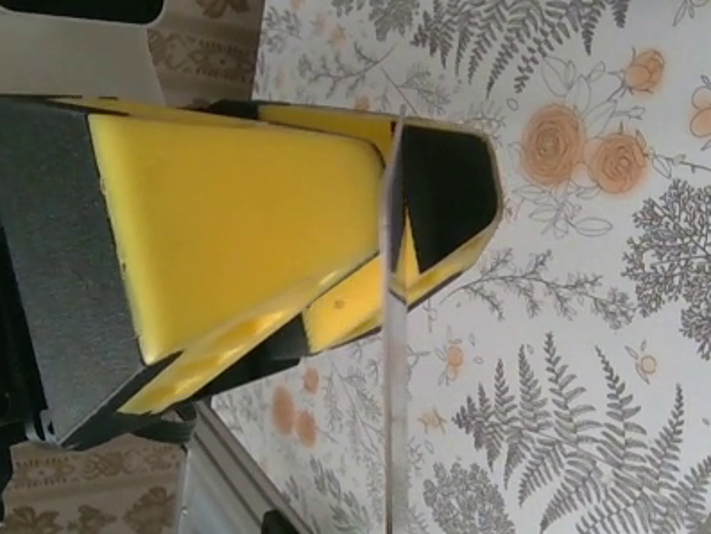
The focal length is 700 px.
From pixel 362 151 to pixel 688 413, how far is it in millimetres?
239

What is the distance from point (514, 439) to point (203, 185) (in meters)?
0.302

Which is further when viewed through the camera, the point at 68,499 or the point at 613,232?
the point at 68,499

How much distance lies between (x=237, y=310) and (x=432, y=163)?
0.049 meters

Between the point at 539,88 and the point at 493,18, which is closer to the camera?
the point at 539,88

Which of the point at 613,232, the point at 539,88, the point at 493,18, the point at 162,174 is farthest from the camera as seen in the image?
the point at 493,18

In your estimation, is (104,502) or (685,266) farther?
(104,502)

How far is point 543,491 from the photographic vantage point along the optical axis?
1.123 feet

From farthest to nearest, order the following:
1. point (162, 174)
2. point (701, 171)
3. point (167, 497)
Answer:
point (167, 497) > point (701, 171) > point (162, 174)

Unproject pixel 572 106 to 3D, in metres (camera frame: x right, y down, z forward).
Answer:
(0.104, -0.076, 0.334)

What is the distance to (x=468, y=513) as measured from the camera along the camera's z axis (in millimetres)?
388

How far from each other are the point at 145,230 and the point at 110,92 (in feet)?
0.268

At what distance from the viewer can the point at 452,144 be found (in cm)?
12.4

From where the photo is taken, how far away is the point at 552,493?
0.337 m

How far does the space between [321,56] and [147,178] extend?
461 mm

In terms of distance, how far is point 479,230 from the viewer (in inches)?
4.90

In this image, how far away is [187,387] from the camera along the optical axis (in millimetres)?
126

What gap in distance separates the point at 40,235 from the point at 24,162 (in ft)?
0.037

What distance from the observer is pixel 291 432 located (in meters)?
0.565

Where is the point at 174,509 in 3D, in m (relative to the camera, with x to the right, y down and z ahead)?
(-0.208, 0.279, 0.795)

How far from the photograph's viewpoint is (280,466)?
1.901 feet

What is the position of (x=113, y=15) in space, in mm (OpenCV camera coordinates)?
(-54, -56, 162)

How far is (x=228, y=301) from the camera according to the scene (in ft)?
0.316
